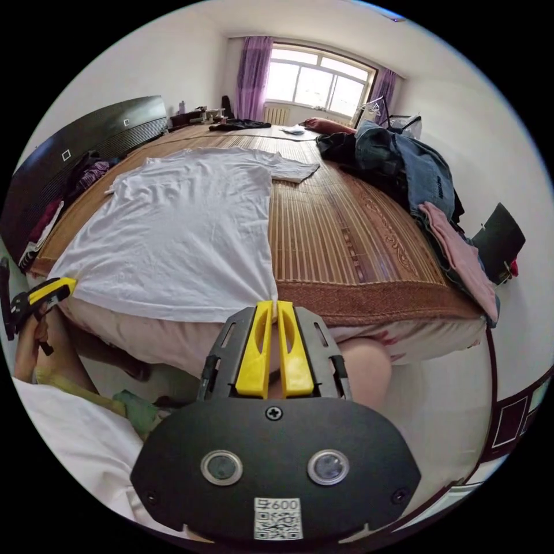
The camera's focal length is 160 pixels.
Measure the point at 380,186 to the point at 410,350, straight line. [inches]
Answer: Close to 23.8 inches.
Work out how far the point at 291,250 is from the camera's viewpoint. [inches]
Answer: Close to 12.2 inches.
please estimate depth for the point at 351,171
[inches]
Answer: It's about 21.8 inches away.
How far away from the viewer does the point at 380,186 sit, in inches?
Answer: Maybe 20.3 inches.
